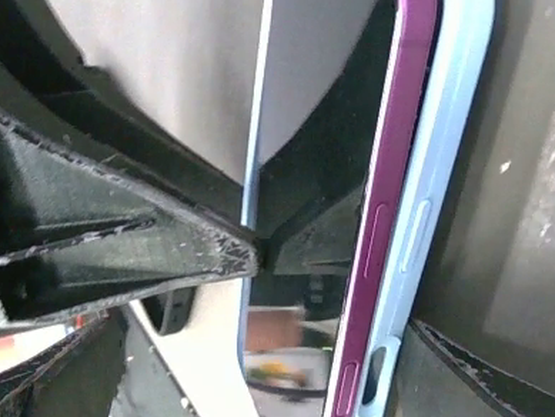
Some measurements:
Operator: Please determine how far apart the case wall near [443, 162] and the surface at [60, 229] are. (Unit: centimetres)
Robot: Around 10.9 centimetres.
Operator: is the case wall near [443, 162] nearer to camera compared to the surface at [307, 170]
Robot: Yes.
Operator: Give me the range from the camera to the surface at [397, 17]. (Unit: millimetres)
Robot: Around 107 millimetres.
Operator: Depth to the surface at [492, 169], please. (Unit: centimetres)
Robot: Around 12.2 centimetres.
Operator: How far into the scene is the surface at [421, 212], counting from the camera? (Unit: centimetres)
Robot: Around 12.2 centimetres.
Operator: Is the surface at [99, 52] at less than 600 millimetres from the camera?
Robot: Yes.
